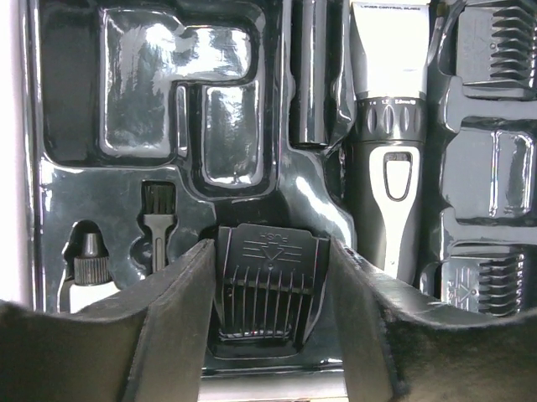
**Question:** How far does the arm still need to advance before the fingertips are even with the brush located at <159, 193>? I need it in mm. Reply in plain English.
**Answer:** I'd say 16 mm.

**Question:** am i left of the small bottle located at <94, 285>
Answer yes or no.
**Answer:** No.

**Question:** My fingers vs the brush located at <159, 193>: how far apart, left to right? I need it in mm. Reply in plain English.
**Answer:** Roughly 49 mm left for the brush located at <159, 193>.

